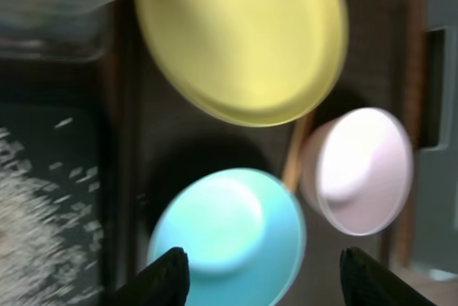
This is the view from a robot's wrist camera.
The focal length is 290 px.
How much approach distance remains between the fingertips and the light blue bowl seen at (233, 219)? Round it.
Answer: 14 cm
Does the light blue bowl lie left or right of the jaws?
Answer: Left
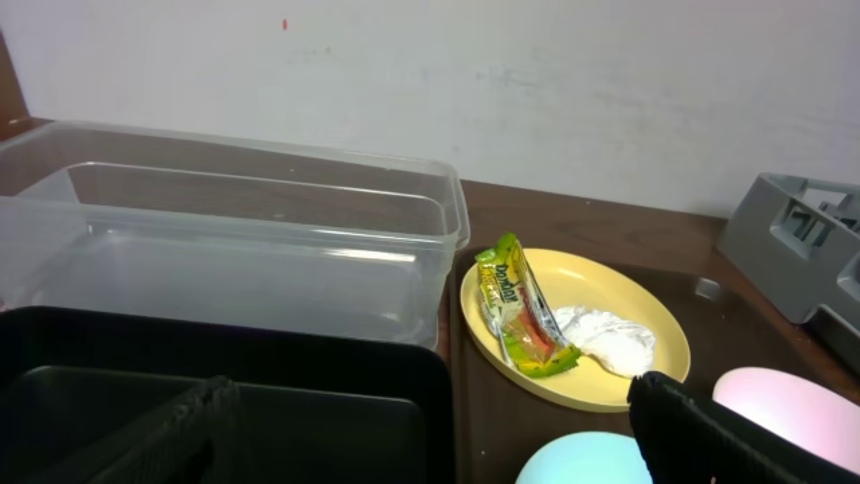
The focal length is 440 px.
How much approach distance remains between the fingertips and the white tissue? Round it.
Answer: 19 cm
Does the white tissue lie left or right of the jaws?
Answer: Right
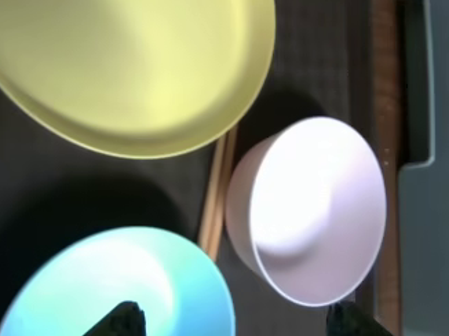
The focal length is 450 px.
How much approach distance remains between the fingertips and the light blue bowl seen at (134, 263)? Round it.
Answer: 13 cm
Does the light blue bowl lie left or right of the jaws?
Answer: Left
